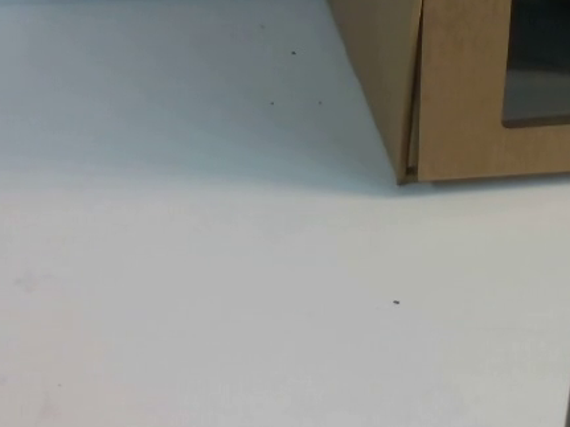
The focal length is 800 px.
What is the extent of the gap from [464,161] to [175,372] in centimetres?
19.1

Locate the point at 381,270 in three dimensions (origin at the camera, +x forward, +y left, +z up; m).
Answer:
(0.368, -0.045, -0.026)

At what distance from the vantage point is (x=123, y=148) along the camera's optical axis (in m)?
0.457

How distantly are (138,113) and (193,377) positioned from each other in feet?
0.734

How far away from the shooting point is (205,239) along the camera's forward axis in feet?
1.272

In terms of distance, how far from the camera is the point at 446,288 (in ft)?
1.167

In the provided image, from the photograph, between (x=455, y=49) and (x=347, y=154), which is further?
(x=347, y=154)

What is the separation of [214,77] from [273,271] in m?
0.205

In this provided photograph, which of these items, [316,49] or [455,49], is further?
[316,49]

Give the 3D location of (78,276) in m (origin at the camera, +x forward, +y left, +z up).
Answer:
(0.365, 0.092, -0.029)

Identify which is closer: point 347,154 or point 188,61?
point 347,154

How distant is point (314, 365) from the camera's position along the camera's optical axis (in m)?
0.319

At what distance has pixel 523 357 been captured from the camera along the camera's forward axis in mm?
321

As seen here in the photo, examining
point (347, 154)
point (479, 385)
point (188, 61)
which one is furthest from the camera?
point (188, 61)

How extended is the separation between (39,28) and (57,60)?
2.38 inches

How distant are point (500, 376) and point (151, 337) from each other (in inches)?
5.58

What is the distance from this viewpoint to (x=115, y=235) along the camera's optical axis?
39.0 cm

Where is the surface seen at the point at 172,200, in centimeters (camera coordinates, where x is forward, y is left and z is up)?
(41.6, 5.8, 0.7)

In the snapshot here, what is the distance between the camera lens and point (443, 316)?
1.119 ft

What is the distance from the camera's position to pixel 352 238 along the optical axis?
1.269 feet

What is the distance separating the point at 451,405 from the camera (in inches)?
11.83

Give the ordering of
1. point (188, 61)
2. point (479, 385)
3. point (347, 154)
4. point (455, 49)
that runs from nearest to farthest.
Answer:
point (479, 385), point (455, 49), point (347, 154), point (188, 61)
